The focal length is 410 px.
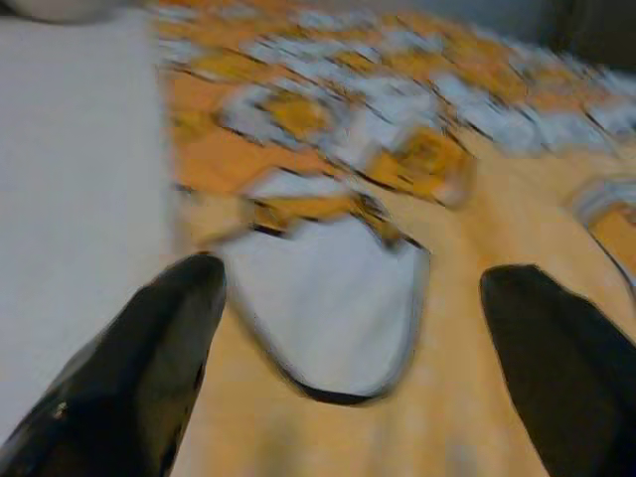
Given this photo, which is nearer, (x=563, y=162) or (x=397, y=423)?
(x=397, y=423)

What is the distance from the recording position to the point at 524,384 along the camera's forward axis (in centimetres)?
8.2

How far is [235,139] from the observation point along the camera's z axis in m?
0.426

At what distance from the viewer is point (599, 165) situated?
0.429m

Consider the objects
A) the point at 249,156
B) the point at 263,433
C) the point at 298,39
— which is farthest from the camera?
the point at 298,39

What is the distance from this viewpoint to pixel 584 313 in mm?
74

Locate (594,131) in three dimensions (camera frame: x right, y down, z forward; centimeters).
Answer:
(35.2, -13.8, 50.6)

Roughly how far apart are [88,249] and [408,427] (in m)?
0.250

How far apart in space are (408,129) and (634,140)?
0.956 ft

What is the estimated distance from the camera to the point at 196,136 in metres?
0.433

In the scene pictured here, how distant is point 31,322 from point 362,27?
0.875 m

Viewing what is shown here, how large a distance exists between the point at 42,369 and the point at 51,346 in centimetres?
1.5

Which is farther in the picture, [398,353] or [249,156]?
[249,156]

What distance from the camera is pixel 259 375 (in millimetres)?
207

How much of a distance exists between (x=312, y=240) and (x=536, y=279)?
0.707ft

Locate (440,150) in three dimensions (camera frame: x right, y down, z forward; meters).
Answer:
(0.128, -0.094, 0.422)

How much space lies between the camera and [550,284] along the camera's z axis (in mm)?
86

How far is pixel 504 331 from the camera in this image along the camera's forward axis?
92mm

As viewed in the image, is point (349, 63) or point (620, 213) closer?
point (620, 213)

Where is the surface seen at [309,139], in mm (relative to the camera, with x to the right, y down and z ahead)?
(-10, -108, 432)

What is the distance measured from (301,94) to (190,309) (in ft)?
1.657

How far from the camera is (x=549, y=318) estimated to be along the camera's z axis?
7.5 cm

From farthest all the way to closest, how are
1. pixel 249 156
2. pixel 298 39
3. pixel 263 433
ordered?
pixel 298 39 > pixel 249 156 > pixel 263 433
